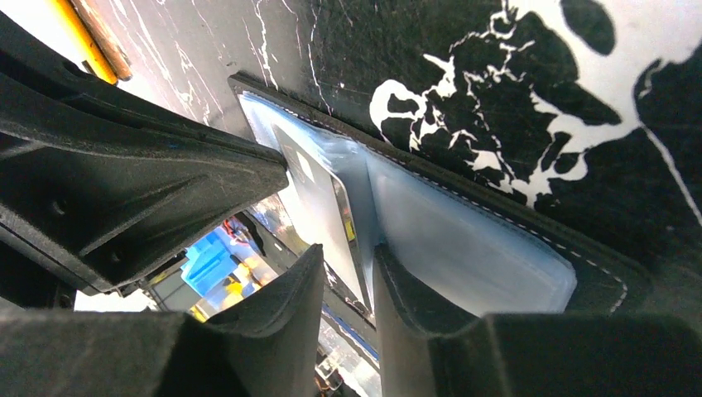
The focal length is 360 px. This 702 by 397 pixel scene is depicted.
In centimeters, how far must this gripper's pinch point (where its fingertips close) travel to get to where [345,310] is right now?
18.9

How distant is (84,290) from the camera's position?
5.17 inches

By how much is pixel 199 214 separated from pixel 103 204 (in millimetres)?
34

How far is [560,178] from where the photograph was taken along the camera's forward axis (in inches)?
2.77

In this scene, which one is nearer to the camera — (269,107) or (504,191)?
(504,191)

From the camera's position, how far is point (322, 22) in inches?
3.63

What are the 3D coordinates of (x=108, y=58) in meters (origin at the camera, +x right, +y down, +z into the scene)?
(-0.258, -0.153, 0.376)

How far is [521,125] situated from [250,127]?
13.8 cm

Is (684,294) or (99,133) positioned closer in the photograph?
(684,294)

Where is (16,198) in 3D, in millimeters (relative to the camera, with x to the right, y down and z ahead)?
(-96, -1, 102)

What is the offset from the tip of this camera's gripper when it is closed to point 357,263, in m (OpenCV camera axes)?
(0.004, 0.006, -0.004)

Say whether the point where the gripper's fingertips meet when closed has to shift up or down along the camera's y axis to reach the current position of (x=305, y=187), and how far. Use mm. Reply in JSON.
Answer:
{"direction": "up", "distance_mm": 25}

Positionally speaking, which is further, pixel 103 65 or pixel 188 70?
pixel 103 65

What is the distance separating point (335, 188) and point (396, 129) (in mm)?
30

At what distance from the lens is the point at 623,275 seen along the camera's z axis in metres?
0.07

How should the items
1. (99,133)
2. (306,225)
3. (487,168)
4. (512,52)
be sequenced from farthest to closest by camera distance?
(306,225)
(99,133)
(487,168)
(512,52)

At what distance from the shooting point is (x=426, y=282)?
124 millimetres

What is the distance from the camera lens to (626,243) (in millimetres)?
69

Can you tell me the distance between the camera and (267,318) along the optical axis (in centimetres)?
7.2

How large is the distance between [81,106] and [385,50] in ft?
0.32

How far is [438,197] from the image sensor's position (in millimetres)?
93

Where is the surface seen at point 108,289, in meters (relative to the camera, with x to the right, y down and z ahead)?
(-0.093, 0.033, 0.135)

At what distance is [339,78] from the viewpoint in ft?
0.34

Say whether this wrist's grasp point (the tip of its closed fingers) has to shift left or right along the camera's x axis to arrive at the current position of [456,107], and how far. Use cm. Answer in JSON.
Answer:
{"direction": "right", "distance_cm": 2.5}

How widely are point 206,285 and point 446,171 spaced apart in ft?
2.79

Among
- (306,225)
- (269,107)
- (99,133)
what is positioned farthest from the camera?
(306,225)

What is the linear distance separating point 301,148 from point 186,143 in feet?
0.14
